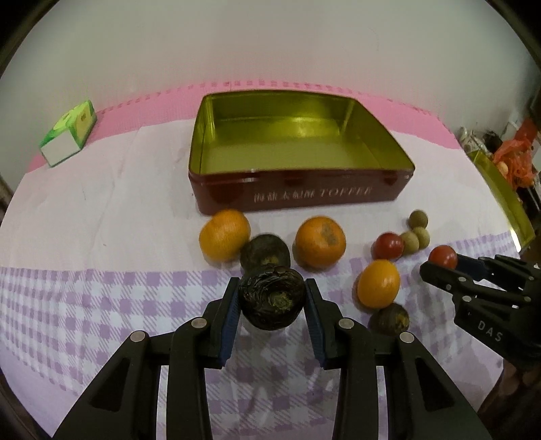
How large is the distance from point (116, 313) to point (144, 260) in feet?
0.187

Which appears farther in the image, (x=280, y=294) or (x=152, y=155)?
(x=152, y=155)

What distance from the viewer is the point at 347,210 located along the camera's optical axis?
0.674ft

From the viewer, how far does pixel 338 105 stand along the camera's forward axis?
27.4 centimetres

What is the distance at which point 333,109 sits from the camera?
11.04 inches

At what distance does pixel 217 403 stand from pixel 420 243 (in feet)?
0.767

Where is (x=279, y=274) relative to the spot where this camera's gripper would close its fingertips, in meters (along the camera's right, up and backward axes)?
(0.005, 0.011, 0.023)

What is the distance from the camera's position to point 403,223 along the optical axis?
0.669ft

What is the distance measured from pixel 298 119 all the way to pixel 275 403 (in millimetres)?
349

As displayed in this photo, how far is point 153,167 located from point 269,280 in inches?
8.28

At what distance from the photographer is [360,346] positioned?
0.061m

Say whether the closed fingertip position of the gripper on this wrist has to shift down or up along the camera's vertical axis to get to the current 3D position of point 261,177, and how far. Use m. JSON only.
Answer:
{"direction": "up", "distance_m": 0.074}

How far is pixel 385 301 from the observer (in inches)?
5.29

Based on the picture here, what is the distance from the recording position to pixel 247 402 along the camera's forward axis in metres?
0.111

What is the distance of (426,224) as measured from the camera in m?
0.185

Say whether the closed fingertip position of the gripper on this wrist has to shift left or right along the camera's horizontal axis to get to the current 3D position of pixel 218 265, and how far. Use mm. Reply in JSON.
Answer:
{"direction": "left", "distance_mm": 43}

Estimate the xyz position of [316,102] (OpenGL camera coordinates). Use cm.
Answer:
(7.0, 19.2, -26.9)

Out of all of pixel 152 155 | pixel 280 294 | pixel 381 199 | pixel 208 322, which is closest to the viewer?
pixel 208 322

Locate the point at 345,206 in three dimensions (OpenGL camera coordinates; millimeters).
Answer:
(77, 22, -207)

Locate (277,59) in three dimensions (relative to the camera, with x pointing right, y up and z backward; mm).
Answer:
(13, 352, -330)

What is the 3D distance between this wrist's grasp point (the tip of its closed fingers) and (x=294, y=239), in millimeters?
62

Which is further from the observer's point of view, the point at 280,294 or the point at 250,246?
the point at 250,246

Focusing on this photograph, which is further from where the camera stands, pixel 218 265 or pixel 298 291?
pixel 218 265

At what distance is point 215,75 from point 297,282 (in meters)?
0.445

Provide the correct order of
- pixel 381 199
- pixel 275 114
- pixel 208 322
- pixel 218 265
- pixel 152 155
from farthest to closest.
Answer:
1. pixel 275 114
2. pixel 152 155
3. pixel 381 199
4. pixel 218 265
5. pixel 208 322

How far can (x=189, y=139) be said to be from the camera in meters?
0.249

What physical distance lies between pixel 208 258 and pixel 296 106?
251 mm
